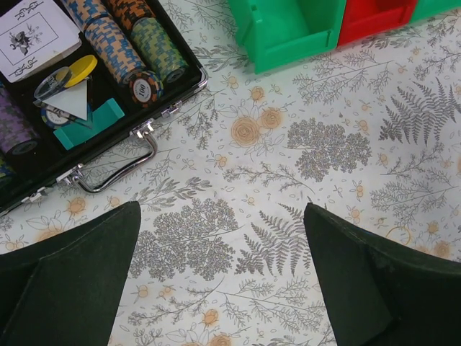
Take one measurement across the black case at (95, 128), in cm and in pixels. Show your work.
Actual size: about 15.4 cm
Opposite edges: (61, 60), (120, 178)
Size in pixels = sqrt((120 - 61)^2 + (178 - 60)^2) = 132 px
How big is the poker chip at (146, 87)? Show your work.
Actual size: about 3.7 cm
Opposite edges: (142, 72), (151, 104)
Size in pixels = sqrt((151 - 142)^2 + (104 - 72)^2) = 33 px
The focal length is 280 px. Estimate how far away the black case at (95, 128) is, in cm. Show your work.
Distance = focal length * actual size / size in pixels = 280 * 15.4 / 132 = 32.7 cm
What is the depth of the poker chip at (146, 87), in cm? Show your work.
Distance = focal length * actual size / size in pixels = 280 * 3.7 / 33 = 31.4 cm
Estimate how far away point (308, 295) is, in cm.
38.8
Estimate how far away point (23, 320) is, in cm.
6.5
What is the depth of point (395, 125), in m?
0.421
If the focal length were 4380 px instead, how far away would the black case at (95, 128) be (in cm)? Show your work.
Distance = focal length * actual size / size in pixels = 4380 * 15.4 / 132 = 511.0 cm
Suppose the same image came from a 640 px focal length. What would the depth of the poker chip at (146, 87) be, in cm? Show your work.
Distance = focal length * actual size / size in pixels = 640 * 3.7 / 33 = 71.8 cm
